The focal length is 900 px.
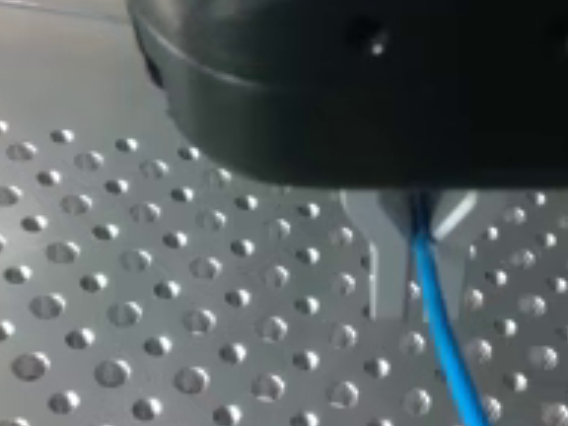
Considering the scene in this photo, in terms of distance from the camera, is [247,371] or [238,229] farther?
[238,229]

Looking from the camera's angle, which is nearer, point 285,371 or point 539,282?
point 285,371

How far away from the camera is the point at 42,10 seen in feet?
1.129

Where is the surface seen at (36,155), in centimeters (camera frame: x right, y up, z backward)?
(-7.7, 1.8, -28.8)

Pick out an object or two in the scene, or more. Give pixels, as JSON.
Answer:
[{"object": "blue cable", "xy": [462, 386]}]

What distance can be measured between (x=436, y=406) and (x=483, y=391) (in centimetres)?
1.5

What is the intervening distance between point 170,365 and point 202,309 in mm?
21

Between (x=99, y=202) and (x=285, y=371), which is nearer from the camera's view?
(x=285, y=371)

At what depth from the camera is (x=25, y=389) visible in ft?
0.746

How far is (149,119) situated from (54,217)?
5.4cm

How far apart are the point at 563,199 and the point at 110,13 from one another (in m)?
0.181

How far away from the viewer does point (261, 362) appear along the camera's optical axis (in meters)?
0.242

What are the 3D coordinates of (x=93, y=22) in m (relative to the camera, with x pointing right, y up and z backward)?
(-0.070, 0.070, -0.343)

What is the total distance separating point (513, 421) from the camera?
238mm

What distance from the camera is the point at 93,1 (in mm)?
352

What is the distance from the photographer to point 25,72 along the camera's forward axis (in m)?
0.317

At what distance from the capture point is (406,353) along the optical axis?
250 mm

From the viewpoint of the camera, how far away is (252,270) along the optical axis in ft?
0.870
